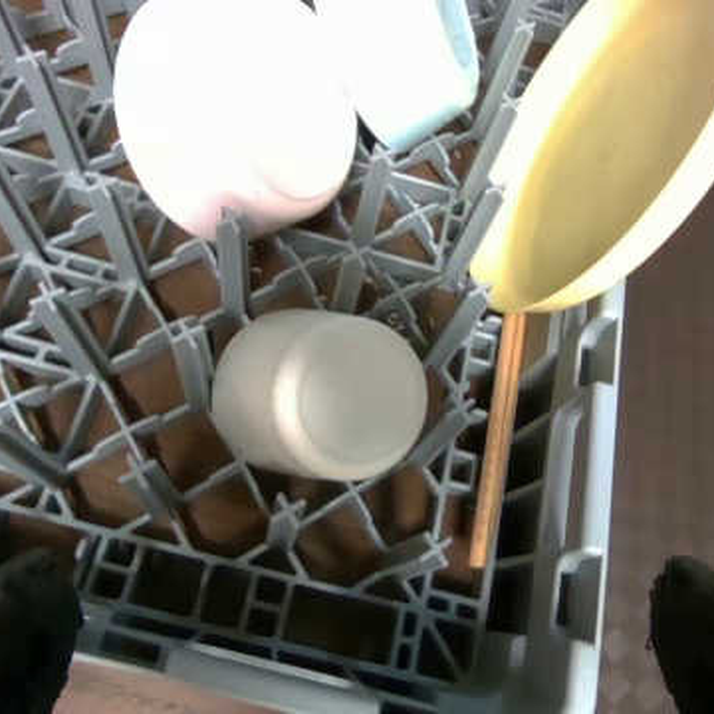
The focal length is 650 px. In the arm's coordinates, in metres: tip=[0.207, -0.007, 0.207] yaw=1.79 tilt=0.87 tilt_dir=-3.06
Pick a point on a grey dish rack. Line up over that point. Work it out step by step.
Grey dish rack: at (326, 601)
Going straight down, the gripper lands at: (285, 617)
Gap right in the picture ≈ 0.018 m
Gap up in the picture ≈ 0.007 m
Picture right, in the arm's axes = (cos(yaw), sin(yaw)) = (cos(1.79), sin(1.79)) = (-0.217, 0.976)
Picture up, in the arm's axes = (-sin(yaw), cos(yaw)) = (-0.976, -0.217)
Move = gap right × picture right + gap up × picture up = 0.018 × (-0.217, 0.976) + 0.007 × (-0.976, -0.217) = (-0.011, 0.016) m
Goal = tip + move = (0.207, -0.007) + (-0.011, 0.016) = (0.196, 0.009) m
Distance to move = √((-0.011)² + 0.016²) = 0.019 m
Lined up before moving (within 0.02 m)? 0.019 < 0.02, so yes
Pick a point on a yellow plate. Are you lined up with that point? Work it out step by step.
Yellow plate: at (647, 82)
Going straight down, the gripper lands at: (285, 617)
Gap right in the picture ≈ 0.145 m
Gap up in the picture ≈ 0.224 m
Picture right, in the arm's axes = (cos(yaw), sin(yaw)) = (cos(1.79), sin(1.79)) = (-0.217, 0.976)
Picture up, in the arm's axes = (-sin(yaw), cos(yaw)) = (-0.976, -0.217)
Move = gap right × picture right + gap up × picture up = 0.145 × (-0.217, 0.976) + 0.224 × (-0.976, -0.217) = (-0.250, 0.093) m
Goal = tip + move = (0.207, -0.007) + (-0.250, 0.093) = (-0.043, 0.086) m
Distance to move = √((-0.250)² + 0.093²) = 0.267 m
Lined up (within 0.02 m)? 0.267 ≥ 0.02, so no
